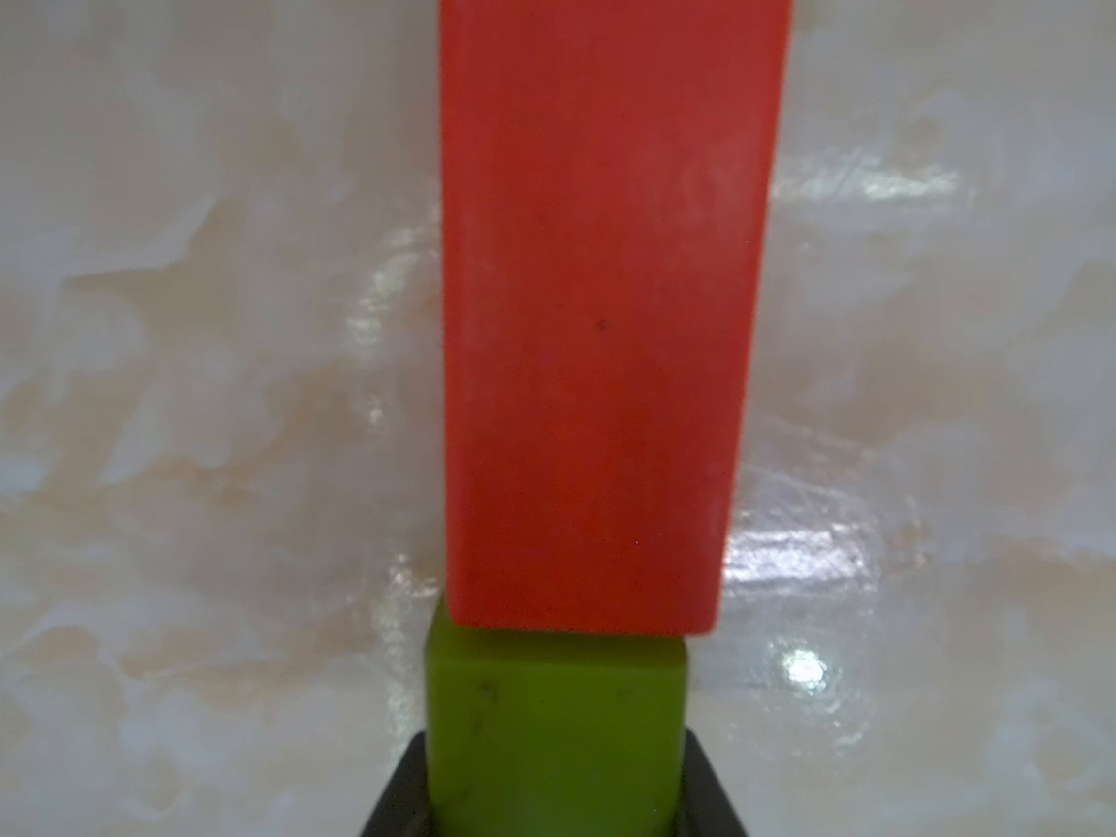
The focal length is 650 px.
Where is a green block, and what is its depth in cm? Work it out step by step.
Position in the image: (557, 789)
Edge pixels: (428, 792), (680, 792)
Span in pixels = 680 - 428 = 252 px
Real span ~ 2.9 cm
Distance = focal length * real span / span in pixels = 650 * 2.9 / 252 = 7.5 cm
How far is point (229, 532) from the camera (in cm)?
10.1
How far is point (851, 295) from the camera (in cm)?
8.8
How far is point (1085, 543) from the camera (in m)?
0.10
